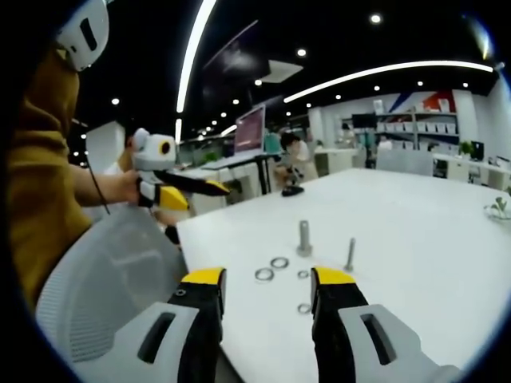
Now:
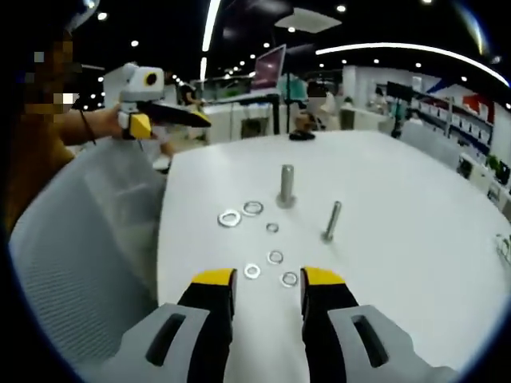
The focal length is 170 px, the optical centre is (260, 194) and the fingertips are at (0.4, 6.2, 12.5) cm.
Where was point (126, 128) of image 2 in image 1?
[153, 199]
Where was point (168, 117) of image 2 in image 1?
[186, 187]
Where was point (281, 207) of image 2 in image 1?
[303, 256]
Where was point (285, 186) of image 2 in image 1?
[304, 239]
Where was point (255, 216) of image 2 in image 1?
[285, 268]
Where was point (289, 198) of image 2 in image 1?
[308, 247]
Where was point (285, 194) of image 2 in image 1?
[304, 245]
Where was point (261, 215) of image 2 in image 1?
[290, 266]
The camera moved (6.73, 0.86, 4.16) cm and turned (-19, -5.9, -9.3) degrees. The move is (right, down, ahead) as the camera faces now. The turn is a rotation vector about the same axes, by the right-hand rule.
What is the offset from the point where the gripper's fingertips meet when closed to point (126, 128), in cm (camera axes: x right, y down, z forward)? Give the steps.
Match in image 1: (153, 199)
Lens distortion: too large to triangulate
Depth ≈ 16.9 cm
Right of the camera ≈ -18.9 cm
Down from the camera ≈ -9.3 cm
Offset = (right, down, depth) − fingertips = (-18.9, -9.3, 16.9) − (0.4, 6.2, 12.5) = (-19.3, -15.5, 4.4) cm
Would closing now pinch that exact spot? no
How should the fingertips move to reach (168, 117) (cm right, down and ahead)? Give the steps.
Match in image 1: (186, 187)
Lens distortion: too large to triangulate
Depth ≈ 23.0 cm
Right of the camera ≈ -15.2 cm
Down from the camera ≈ -12.8 cm
Offset = (right, down, depth) − fingertips = (-15.2, -12.8, 23.0) − (0.4, 6.2, 12.5) = (-15.6, -19.0, 10.5) cm
Would closing now pinch that exact spot? no
